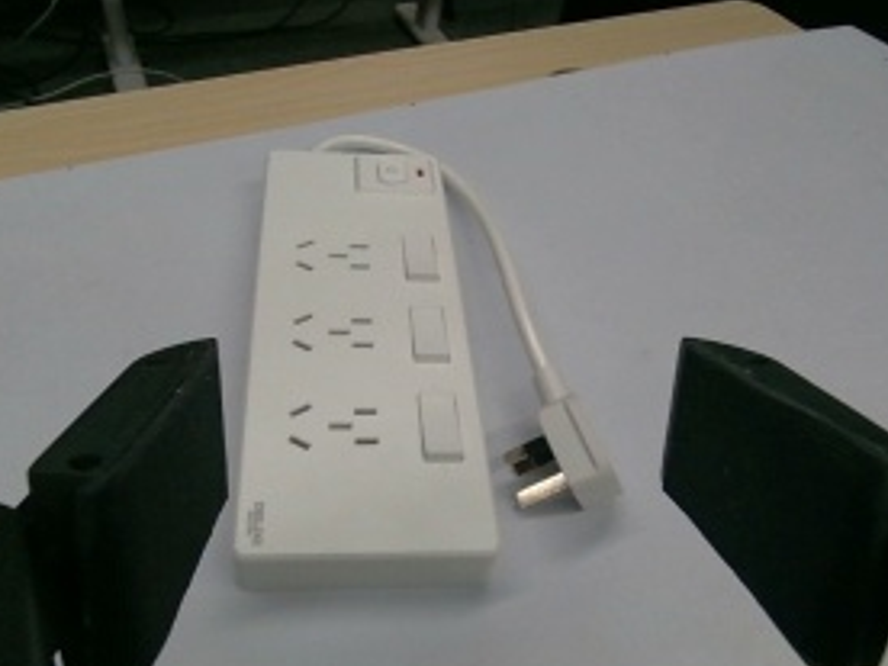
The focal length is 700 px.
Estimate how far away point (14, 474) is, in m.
0.252
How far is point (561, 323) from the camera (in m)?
0.321
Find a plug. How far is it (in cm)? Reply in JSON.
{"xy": [564, 455], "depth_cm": 24.0}
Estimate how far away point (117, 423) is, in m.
0.081
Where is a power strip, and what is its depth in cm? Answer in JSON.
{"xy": [365, 513], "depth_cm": 22.7}
